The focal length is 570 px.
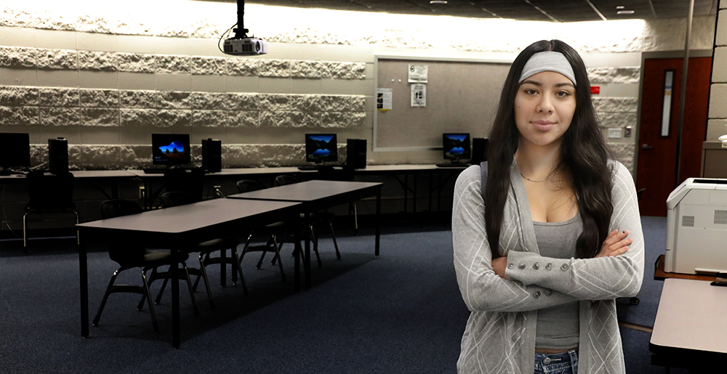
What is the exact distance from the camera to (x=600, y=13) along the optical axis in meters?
7.22

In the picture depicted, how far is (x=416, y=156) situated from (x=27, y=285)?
505cm

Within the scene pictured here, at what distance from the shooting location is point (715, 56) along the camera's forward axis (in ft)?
11.7

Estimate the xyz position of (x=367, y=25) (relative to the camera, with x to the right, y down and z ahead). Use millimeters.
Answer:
(53, -2152, 7574)

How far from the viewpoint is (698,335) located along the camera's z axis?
1.71 m

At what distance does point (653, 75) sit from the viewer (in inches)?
314

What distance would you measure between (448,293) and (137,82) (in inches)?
175

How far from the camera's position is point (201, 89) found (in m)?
6.94

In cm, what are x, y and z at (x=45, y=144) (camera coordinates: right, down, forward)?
(-357, -48, 641)

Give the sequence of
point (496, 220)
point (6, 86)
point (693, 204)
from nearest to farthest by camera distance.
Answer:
1. point (496, 220)
2. point (693, 204)
3. point (6, 86)

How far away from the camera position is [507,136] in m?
1.21

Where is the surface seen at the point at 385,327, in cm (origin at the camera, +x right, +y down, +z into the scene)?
(15, 93, 375)

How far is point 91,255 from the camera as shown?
5625 mm

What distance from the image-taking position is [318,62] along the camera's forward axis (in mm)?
7391

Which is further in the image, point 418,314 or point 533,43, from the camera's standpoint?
point 418,314

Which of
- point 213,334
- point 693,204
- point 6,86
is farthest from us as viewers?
point 6,86

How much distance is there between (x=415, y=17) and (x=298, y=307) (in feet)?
16.2

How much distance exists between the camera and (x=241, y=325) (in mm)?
3756

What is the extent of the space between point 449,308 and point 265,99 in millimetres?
4081

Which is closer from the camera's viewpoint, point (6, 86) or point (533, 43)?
point (533, 43)

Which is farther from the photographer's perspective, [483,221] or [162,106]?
[162,106]

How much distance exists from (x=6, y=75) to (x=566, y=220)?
6.77 metres

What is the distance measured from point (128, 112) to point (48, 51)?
1.03 m
